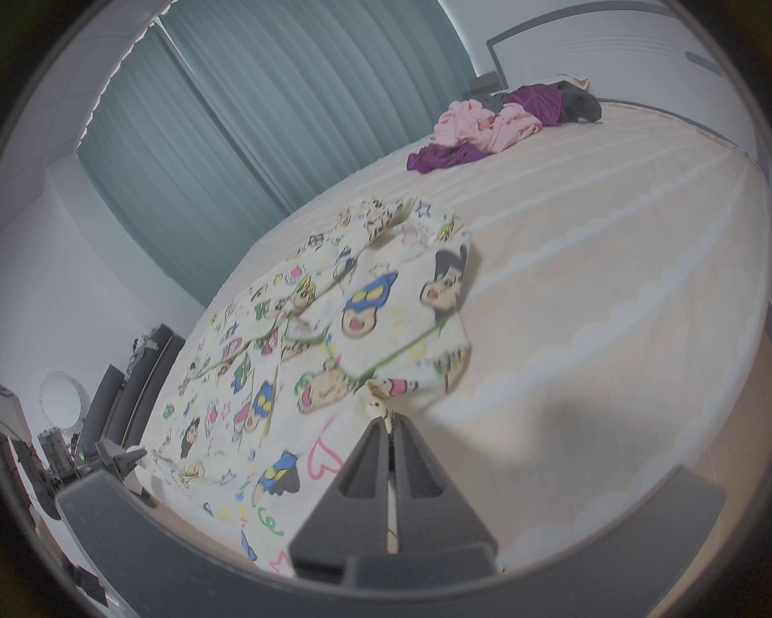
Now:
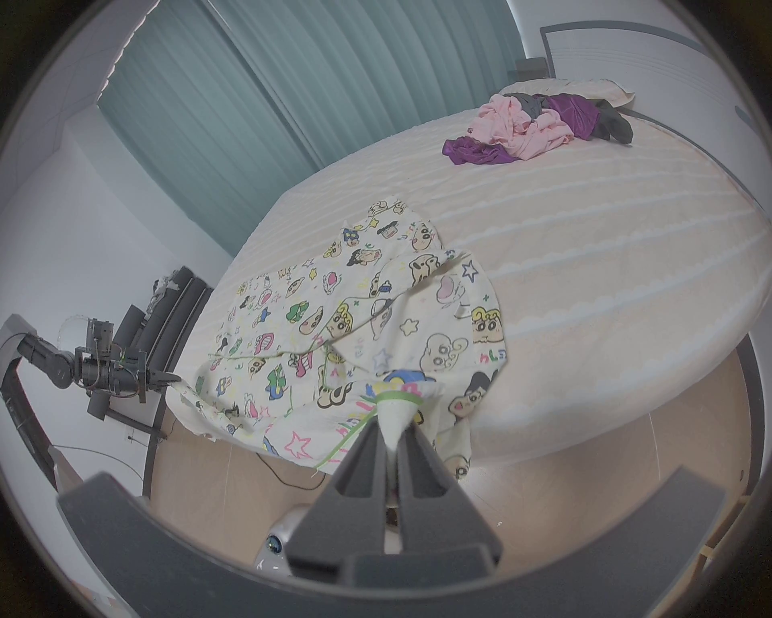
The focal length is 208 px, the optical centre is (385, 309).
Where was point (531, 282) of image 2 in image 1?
[564, 270]
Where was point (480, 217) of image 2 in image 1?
[462, 210]
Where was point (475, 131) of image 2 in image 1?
[439, 138]
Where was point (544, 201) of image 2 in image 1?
[536, 180]
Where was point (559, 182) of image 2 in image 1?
[544, 162]
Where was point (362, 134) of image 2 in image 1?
[329, 175]
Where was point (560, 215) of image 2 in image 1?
[562, 189]
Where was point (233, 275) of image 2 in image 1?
[198, 329]
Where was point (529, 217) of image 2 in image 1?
[526, 198]
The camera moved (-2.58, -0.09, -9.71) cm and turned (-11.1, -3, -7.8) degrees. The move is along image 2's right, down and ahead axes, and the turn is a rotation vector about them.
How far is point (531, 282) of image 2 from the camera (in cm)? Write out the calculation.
Match in image 1: (564, 270)
Lens distortion: too large to triangulate
Depth ≈ 20.2 cm
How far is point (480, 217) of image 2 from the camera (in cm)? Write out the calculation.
Match in image 1: (462, 210)
Lens distortion: too large to triangulate
Depth ≈ 29.6 cm
